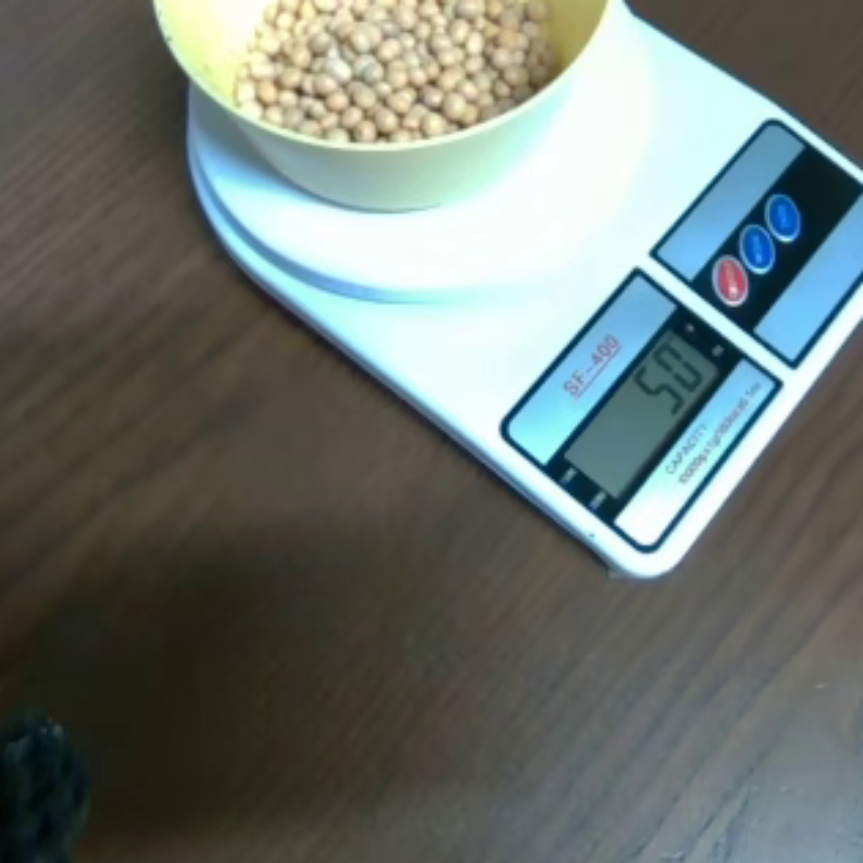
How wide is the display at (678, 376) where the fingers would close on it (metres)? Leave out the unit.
0.019

